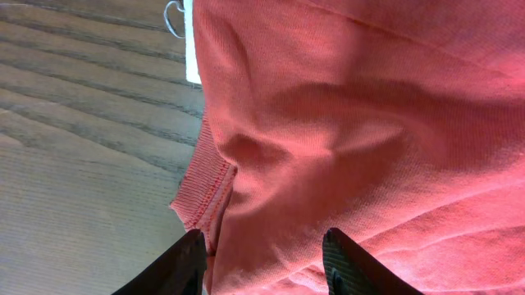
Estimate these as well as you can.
the fabric near (362,139) side relative to gripper (left/right) ... right
wrist frame vert delta from the tool axis to the fabric near (362,139) (metres) ... up by 0.03
the fabric near (362,139) depth along approach from the gripper tips (metres) ... 0.02
